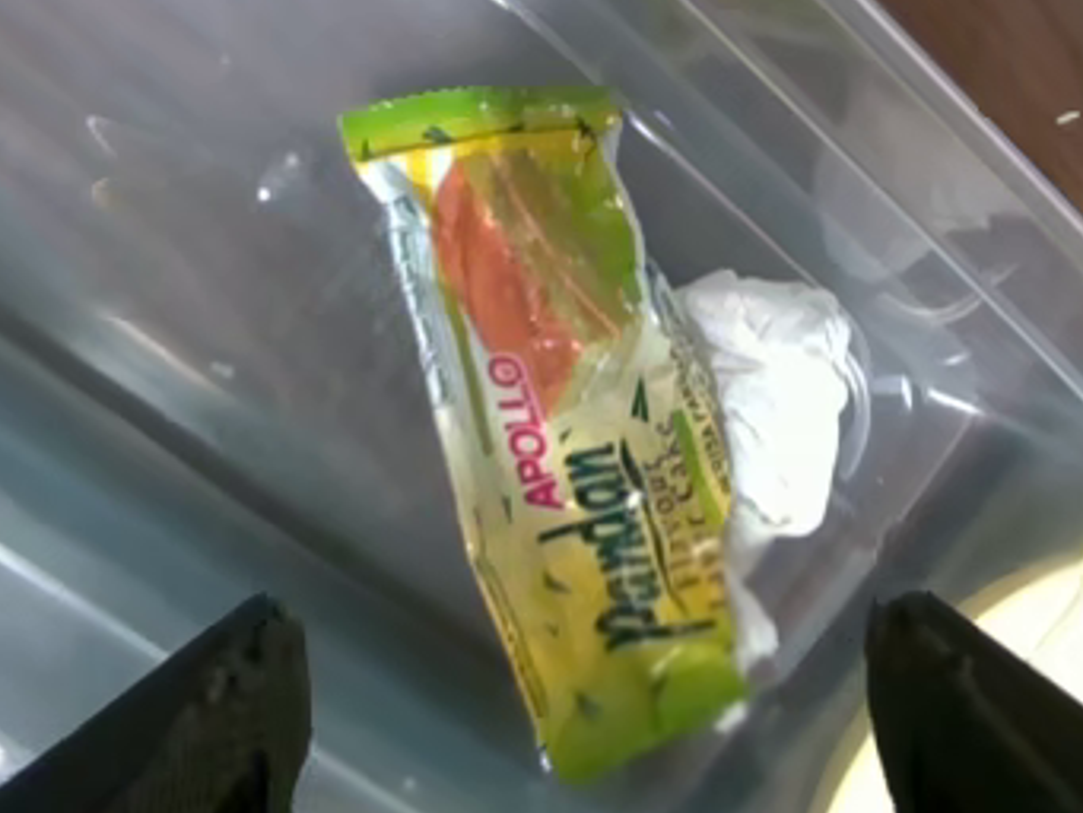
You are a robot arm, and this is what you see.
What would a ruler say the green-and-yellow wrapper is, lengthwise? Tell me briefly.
Best guess, 135 mm.
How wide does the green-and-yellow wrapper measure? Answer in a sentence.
It's about 53 mm across.
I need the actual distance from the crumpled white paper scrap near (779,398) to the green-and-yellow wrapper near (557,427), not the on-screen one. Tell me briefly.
Around 46 mm.
